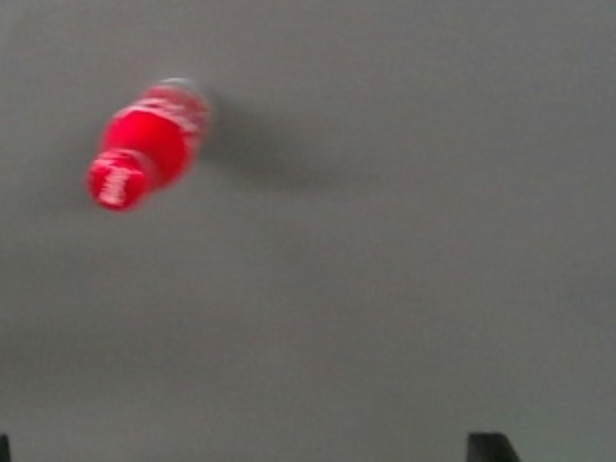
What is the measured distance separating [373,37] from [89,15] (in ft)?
0.663

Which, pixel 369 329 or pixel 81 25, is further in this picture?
pixel 369 329

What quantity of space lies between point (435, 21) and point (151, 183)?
248 millimetres

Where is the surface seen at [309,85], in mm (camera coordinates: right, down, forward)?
(0, -106, 552)

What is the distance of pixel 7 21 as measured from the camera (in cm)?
53.2

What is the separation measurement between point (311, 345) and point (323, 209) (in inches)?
4.43

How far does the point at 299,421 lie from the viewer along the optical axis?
0.643 metres

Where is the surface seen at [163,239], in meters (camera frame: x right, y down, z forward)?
(-0.111, 0.006, 0.590)

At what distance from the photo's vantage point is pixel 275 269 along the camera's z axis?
0.601 metres

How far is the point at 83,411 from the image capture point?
0.639m

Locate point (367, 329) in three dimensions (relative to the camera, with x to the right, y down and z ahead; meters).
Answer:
(0.046, 0.077, 0.620)

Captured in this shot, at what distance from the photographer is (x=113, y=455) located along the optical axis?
65.1 cm

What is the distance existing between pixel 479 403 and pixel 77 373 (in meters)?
0.330

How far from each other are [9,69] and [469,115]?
0.337 m

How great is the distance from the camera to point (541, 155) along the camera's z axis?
1.895 ft

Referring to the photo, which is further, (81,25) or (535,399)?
(535,399)

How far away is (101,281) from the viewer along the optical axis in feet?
1.981

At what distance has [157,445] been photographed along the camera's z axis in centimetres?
64.9

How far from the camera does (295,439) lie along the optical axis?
64.8cm

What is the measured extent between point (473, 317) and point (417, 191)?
11.5cm
